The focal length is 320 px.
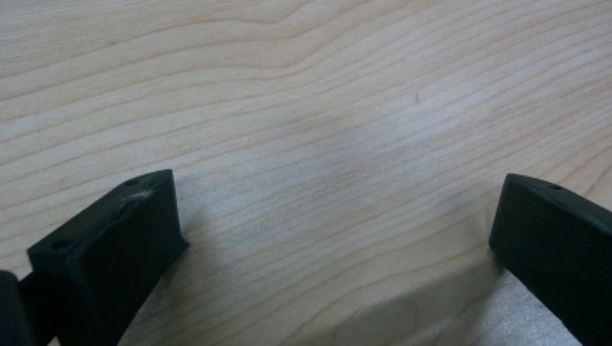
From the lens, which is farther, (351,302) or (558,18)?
(558,18)

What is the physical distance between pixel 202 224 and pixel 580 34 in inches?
6.53

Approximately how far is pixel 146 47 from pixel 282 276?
105 millimetres

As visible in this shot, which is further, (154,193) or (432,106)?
(432,106)

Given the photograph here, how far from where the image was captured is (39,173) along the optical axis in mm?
105

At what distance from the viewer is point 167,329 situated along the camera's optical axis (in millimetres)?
87

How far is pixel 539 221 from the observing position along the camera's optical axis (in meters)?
0.071

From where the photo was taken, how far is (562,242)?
0.215 ft

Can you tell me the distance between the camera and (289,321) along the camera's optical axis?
3.46 inches

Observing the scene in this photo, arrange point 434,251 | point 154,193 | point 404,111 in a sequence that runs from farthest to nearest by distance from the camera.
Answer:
point 404,111 > point 434,251 > point 154,193

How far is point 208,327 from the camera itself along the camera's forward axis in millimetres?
87

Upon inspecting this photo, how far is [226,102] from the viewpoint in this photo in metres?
0.118

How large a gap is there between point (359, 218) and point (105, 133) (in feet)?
0.302

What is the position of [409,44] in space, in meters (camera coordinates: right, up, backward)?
(0.042, 0.052, -0.130)

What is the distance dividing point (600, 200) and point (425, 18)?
0.093m

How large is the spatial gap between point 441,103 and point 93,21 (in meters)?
0.146

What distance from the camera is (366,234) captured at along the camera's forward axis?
0.321 feet

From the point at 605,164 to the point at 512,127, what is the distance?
3.1 centimetres

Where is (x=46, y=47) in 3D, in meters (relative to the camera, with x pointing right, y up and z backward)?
(-0.104, 0.050, -0.127)

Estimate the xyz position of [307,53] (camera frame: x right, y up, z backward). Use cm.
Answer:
(0.1, 4.8, -12.7)

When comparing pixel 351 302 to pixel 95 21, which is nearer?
pixel 351 302

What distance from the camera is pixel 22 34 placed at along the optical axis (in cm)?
13.0

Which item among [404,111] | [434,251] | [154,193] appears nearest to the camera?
[154,193]
